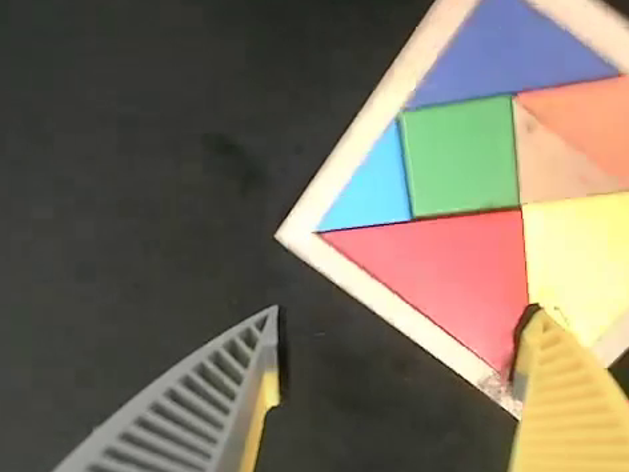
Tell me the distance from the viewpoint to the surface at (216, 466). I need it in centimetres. approximately 8.7 cm
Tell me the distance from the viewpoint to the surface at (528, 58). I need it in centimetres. approximately 18.9 cm
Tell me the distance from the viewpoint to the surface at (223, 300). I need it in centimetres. approximately 23.5 cm
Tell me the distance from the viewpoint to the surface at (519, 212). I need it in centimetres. approximately 20.3 cm
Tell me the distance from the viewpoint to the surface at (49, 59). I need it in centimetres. approximately 22.0 cm
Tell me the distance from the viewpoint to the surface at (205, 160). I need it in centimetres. approximately 22.1 cm
